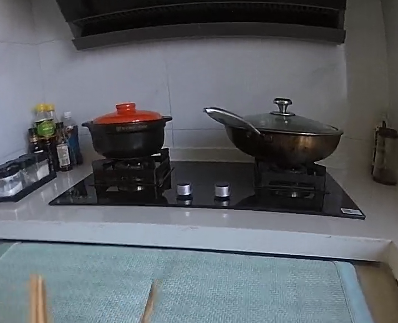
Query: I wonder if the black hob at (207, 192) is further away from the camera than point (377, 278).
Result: Yes.
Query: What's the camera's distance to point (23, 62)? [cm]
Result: 108.7 centimetres.
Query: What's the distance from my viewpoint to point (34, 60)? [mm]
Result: 1157 millimetres.
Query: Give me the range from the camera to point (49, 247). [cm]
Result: 68.1 centimetres.
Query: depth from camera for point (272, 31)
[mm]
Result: 1025 millimetres.
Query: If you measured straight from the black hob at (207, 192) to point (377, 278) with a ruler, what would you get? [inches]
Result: 17.5 inches.
